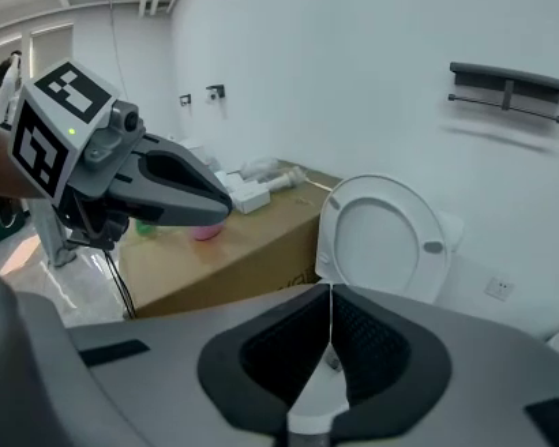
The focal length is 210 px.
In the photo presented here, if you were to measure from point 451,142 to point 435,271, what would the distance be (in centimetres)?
37.8

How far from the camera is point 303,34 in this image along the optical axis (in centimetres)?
66.2

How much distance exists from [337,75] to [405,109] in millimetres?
311

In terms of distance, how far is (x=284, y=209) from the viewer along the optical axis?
2.305ft

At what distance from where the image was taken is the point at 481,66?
218 mm

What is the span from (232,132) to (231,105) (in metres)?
0.213

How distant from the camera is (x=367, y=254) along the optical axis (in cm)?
54.4

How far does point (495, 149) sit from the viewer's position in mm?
325

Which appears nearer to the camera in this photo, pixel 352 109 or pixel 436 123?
pixel 436 123

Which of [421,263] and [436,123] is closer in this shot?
[421,263]

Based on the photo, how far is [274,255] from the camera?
0.591 m

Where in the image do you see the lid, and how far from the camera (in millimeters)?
[376, 240], 496 millimeters

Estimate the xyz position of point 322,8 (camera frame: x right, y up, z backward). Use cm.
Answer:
(11.6, 83.0, -53.1)

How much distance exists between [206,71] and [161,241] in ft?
5.843

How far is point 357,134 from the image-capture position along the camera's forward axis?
67.4cm

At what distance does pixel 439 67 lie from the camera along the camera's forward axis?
0.346m

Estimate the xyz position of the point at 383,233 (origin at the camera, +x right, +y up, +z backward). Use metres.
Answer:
(0.254, -0.032, -0.469)

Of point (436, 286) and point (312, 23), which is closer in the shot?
point (436, 286)
